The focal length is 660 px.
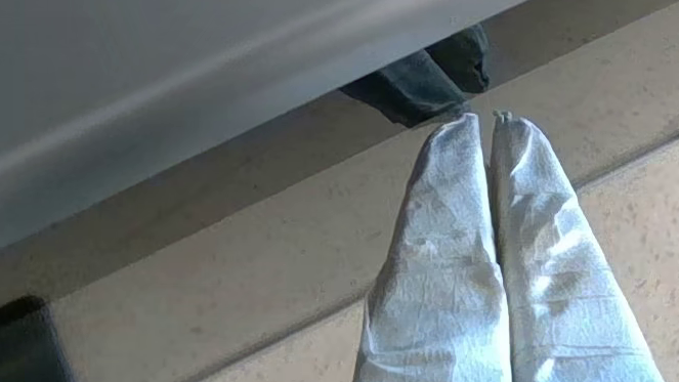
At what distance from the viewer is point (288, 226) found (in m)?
0.352

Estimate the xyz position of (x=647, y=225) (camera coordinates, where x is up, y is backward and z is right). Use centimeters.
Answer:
(-1.9, -32.6, 16.2)

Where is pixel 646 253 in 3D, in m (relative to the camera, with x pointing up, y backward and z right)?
(-0.033, -0.323, 0.160)

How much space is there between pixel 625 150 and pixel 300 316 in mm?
193

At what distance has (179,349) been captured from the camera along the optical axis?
1.139ft

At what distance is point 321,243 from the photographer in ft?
1.144

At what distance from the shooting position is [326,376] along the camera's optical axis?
33.1cm

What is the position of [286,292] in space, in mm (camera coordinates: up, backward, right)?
(-53, -348, -27)

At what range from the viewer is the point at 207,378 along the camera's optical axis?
342 millimetres

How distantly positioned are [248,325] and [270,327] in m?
0.012

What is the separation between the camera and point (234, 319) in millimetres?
347

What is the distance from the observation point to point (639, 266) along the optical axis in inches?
12.70

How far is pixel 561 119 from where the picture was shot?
0.338 m

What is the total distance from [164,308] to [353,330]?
0.099 meters

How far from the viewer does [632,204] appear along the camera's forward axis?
1.078 ft
